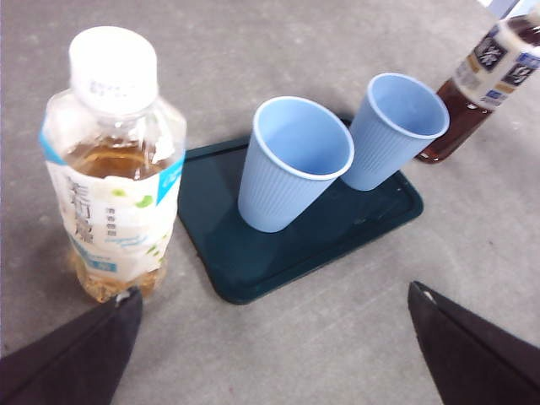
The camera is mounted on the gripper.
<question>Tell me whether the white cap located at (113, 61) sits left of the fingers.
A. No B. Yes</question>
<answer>B. Yes</answer>
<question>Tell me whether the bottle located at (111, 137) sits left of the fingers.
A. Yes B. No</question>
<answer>A. Yes</answer>
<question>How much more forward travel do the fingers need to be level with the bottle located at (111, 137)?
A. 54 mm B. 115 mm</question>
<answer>A. 54 mm</answer>
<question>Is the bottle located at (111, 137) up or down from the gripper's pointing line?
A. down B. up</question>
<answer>B. up</answer>
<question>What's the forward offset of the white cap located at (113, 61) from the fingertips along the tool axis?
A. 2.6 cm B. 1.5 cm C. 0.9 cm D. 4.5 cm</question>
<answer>D. 4.5 cm</answer>
